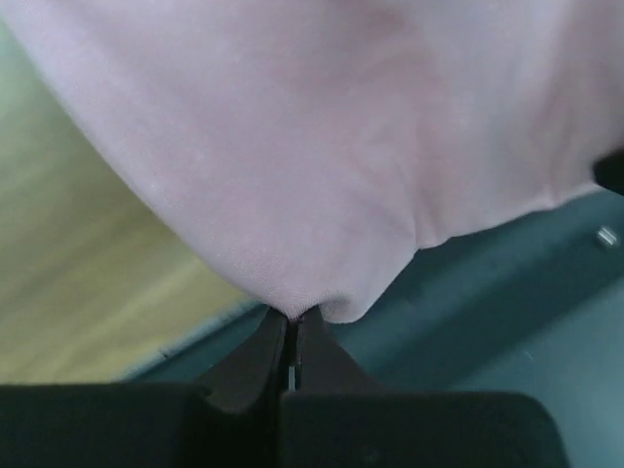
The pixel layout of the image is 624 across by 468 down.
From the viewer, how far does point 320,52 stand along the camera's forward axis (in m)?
0.17

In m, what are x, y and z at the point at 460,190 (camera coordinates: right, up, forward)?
(0.067, 0.020, 0.203)

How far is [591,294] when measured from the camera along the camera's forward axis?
291 millimetres

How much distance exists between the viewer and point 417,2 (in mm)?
171

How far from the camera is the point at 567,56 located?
0.19m

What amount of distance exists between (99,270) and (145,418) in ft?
0.60

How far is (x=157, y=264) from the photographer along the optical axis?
0.20m

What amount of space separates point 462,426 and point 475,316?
258 millimetres

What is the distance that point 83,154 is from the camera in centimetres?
17.5

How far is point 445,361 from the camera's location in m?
0.28

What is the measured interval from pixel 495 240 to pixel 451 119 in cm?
8.9

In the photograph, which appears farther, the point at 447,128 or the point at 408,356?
the point at 408,356

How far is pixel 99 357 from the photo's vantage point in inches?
8.39

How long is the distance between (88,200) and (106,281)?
3.8 centimetres

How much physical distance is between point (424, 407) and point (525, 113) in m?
0.20

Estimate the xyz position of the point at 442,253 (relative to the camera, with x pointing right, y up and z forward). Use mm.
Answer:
(70, -11, 243)

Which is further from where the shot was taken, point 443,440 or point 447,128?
point 447,128

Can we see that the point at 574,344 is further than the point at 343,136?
Yes

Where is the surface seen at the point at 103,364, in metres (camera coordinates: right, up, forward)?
(-0.100, -0.063, 0.215)

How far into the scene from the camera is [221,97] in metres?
0.16

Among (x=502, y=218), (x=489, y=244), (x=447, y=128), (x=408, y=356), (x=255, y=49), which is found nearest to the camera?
(x=255, y=49)

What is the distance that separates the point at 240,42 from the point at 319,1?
0.104 feet

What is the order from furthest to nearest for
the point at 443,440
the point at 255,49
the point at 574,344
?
1. the point at 574,344
2. the point at 255,49
3. the point at 443,440
